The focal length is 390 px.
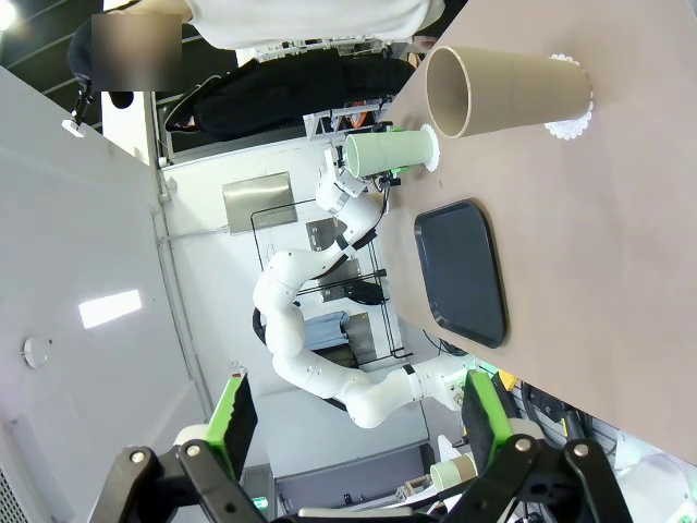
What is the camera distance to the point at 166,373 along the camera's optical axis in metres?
3.525

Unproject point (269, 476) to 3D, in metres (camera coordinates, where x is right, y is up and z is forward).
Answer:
(-1.048, -2.635, 4.478)

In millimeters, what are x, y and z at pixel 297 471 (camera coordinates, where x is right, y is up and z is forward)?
(-685, -2560, 4538)

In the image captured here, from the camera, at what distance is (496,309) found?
0.635 meters

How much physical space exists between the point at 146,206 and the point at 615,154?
170.69 inches

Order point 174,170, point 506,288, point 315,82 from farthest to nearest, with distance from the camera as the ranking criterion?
point 174,170, point 315,82, point 506,288

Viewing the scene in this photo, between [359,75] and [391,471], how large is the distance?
452.8 centimetres

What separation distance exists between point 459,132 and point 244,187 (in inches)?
165.51

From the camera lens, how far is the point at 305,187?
4.319m

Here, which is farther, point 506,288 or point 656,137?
point 506,288

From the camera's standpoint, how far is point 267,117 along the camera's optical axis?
92.87 inches

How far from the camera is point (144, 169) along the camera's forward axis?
3860 millimetres

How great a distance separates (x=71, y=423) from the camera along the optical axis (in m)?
1.803

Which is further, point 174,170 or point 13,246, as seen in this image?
point 174,170

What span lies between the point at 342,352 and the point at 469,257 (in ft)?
11.994

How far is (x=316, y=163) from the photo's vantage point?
169.83 inches

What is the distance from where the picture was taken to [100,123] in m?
3.862

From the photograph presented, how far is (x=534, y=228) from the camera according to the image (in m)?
0.487

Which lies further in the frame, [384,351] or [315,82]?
[384,351]

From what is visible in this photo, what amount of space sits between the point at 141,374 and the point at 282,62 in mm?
2687

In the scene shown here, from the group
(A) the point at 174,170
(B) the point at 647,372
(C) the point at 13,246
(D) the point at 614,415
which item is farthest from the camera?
(A) the point at 174,170

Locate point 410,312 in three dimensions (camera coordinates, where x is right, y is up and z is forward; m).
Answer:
(0.174, -0.125, 1.162)

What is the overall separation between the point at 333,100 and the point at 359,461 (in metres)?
4.177
